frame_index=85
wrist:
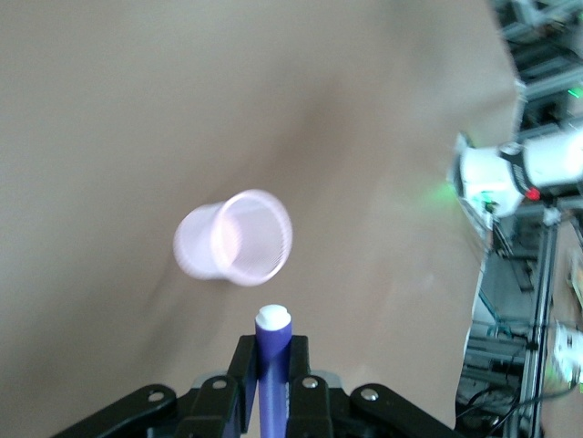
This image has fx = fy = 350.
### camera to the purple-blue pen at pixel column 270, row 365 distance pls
5.9 in.

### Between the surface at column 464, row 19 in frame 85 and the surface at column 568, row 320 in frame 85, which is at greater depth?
The surface at column 568, row 320 in frame 85.

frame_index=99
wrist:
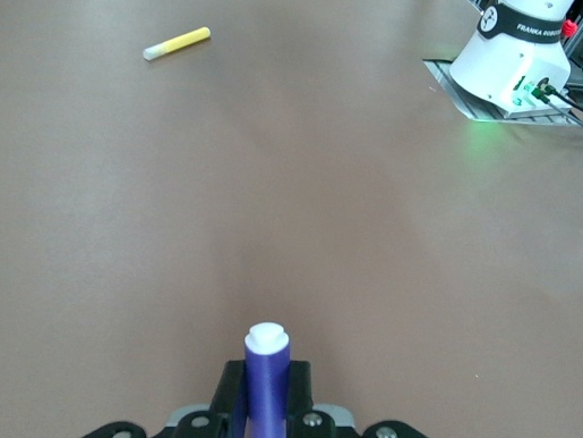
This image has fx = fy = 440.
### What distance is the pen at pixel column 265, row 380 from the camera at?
5.9 in.

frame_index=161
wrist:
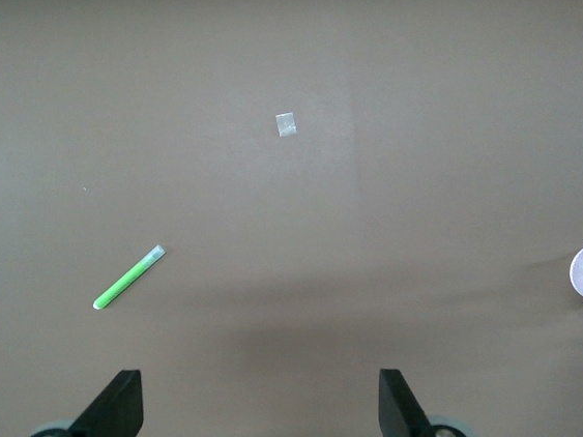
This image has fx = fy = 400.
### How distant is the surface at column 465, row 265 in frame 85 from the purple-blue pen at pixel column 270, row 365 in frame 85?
34.0 in.

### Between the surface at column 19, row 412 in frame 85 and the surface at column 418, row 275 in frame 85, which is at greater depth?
The surface at column 418, row 275 in frame 85.

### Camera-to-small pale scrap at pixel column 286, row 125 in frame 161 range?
22.1 in.

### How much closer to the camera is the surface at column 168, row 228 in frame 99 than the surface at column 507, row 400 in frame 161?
4.7 in.

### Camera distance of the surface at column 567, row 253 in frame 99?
21.7 in.

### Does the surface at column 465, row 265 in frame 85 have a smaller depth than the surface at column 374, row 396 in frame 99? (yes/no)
No.

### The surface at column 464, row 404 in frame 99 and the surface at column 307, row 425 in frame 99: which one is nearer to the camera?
The surface at column 307, row 425 in frame 99.

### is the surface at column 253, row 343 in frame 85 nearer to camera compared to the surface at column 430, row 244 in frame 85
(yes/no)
Yes.

